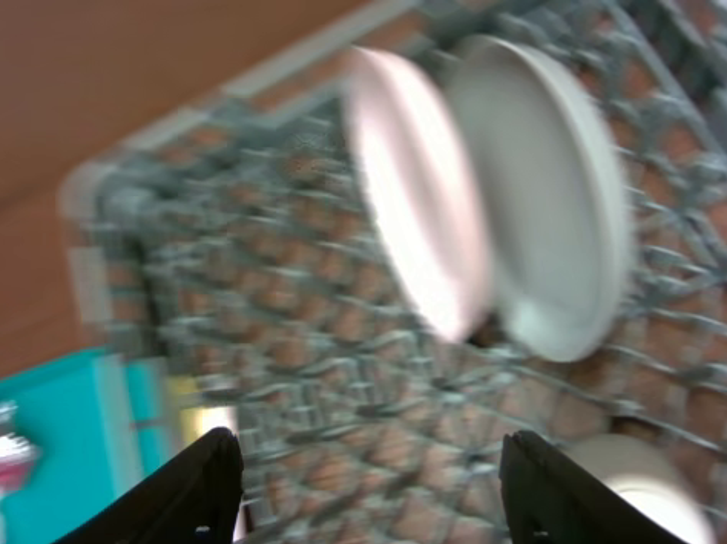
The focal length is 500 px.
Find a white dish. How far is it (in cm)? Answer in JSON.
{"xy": [532, 124], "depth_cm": 26.6}
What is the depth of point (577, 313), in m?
0.272
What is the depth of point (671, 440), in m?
0.329
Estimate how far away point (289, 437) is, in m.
0.408
